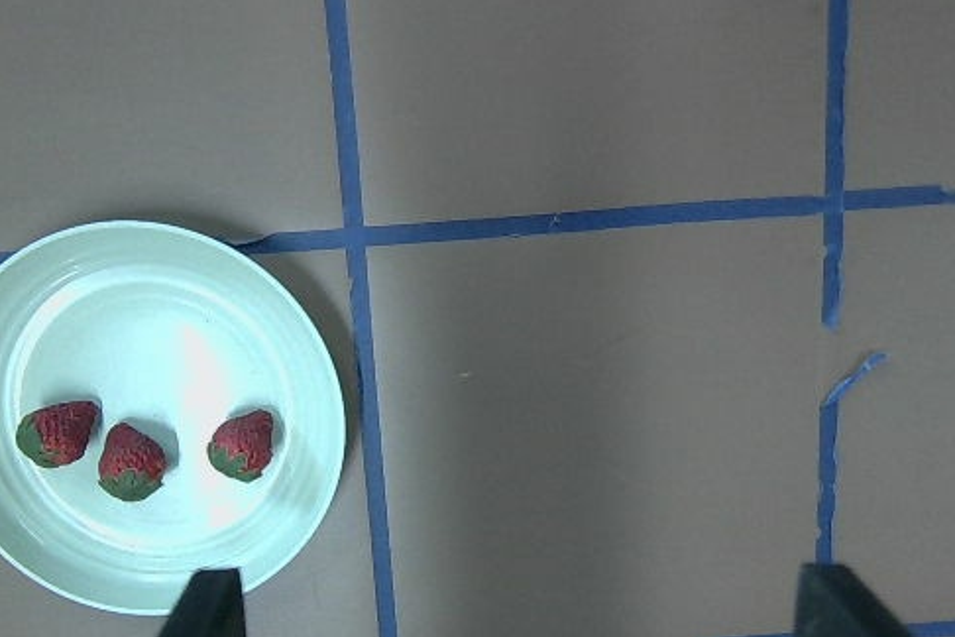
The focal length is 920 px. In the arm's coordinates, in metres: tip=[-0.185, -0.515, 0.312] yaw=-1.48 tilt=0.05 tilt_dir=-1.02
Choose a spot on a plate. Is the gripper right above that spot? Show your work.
Plate: pixel (146, 319)
Going straight down, the gripper lands at: (463, 330)
Offset right in the picture ≈ -0.156 m
Offset up in the picture ≈ 0.009 m
Picture right, in the arm's axes = (cos(yaw), sin(yaw)) = (cos(-1.48), sin(-1.48)) = (0.091, -0.996)
Picture up, in the arm's axes = (-sin(yaw), cos(yaw)) = (0.996, 0.091)
Move = offset right * picture right + offset up * picture up = -0.156 * (0.091, -0.996) + 0.009 * (0.996, 0.091) = (-0.005, 0.156) m
Target = tip + move = (-0.185, -0.515) + (-0.005, 0.156) = (-0.190, -0.359) m
Length of the move = sqrt((-0.005)^2 + 0.156^2) = 0.156 m
Lined up (within 0.02 m)? 0.156 >= 0.02, so no
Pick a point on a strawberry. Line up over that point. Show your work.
Strawberry: pixel (54, 437)
Going straight down, the gripper lands at: (463, 330)
Offset right in the picture ≈ -0.197 m
Offset up in the picture ≈ -0.043 m
Picture right, in the arm's axes = (cos(yaw), sin(yaw)) = (cos(-1.48), sin(-1.48)) = (0.091, -0.996)
Picture up, in the arm's axes = (-sin(yaw), cos(yaw)) = (0.996, 0.091)
Move = offset right * picture right + offset up * picture up = -0.197 * (0.091, -0.996) + (-0.043) * (0.996, 0.091) = (-0.061, 0.192) m
Target = tip + move = (-0.185, -0.515) + (-0.061, 0.192) = (-0.246, -0.323) m
Length of the move = sqrt((-0.061)^2 + 0.192^2) = 0.201 m
Lined up to begin with (within 0.02 m)? 0.201 >= 0.02, so no
